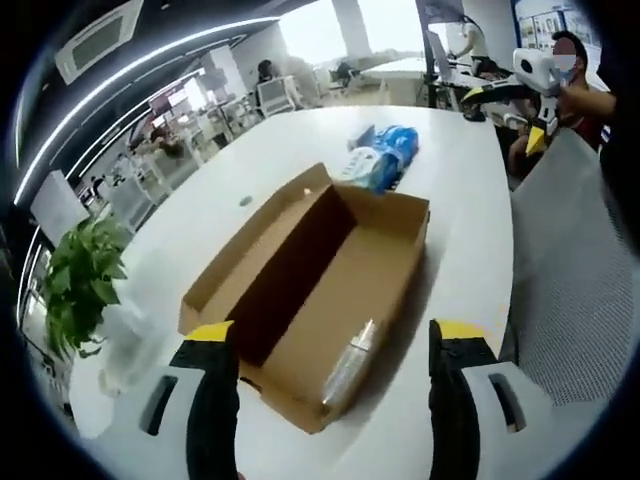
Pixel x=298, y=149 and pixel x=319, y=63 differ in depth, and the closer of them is pixel x=298, y=149.
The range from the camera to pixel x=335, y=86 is 410.0 cm.
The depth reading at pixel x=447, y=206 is 34.7 cm.
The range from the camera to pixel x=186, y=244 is 48.0 cm.
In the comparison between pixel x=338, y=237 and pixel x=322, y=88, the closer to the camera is pixel x=338, y=237.
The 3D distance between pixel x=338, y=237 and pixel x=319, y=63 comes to 550.7 cm.
